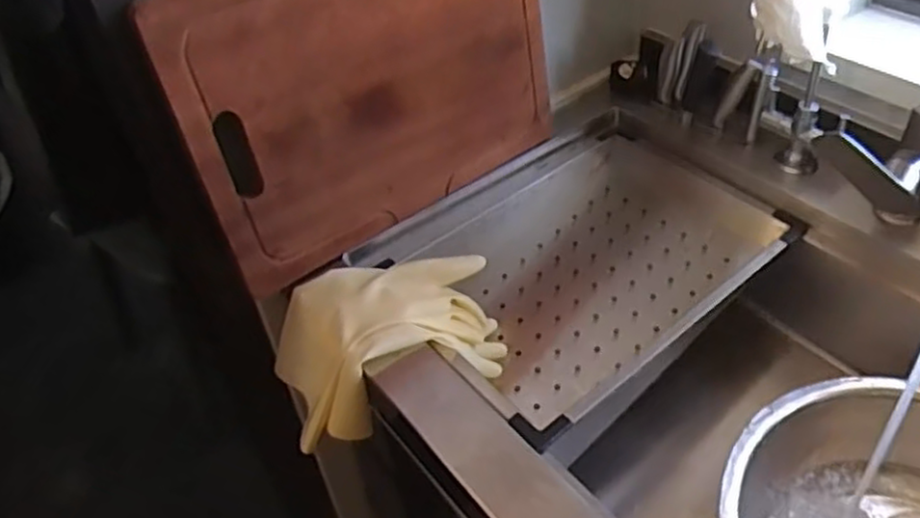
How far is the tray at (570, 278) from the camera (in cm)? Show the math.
Edges: (500, 416), (730, 185)
True size ≈ 36.7 cm
Size in the image = √((730 − 500)² + (416 − 185)²) = 326 px
Focal length ≈ 720 px
Depth = focal length × true size ÷ size in the image = 720 × 36.7 ÷ 326 = 81.1 cm
